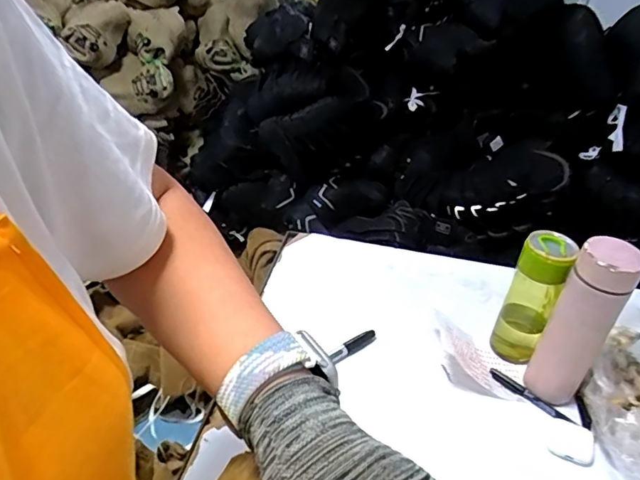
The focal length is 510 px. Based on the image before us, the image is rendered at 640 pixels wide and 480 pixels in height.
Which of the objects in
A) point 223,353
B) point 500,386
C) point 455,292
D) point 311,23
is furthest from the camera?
point 311,23

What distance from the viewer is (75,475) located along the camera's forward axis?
203 millimetres

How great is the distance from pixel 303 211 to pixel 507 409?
116.5 cm

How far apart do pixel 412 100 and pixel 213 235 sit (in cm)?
160.9

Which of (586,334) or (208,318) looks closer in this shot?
(208,318)

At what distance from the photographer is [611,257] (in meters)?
0.539

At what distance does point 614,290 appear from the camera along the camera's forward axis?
0.547 m

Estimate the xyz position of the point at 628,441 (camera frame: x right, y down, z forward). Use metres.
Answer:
(0.349, 0.228, 0.574)

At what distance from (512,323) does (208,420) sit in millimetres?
444

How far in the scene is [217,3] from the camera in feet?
7.122

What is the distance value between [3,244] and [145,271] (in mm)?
137

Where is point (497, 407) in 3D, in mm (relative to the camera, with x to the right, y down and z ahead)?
(232, 220, 666)

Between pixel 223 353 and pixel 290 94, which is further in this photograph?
pixel 290 94

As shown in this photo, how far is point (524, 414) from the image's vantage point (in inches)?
25.85

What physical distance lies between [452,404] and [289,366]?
479 mm

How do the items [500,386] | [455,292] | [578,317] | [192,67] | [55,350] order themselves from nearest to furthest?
[55,350], [578,317], [500,386], [455,292], [192,67]

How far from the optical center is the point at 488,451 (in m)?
0.636

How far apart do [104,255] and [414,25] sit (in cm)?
160.5

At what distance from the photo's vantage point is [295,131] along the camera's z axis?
1.686 m

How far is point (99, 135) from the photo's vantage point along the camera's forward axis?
0.903 feet

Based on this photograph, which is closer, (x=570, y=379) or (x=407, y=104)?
(x=570, y=379)

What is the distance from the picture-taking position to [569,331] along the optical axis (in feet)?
2.030

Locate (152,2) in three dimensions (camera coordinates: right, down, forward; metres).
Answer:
(-0.678, -0.962, 2.061)
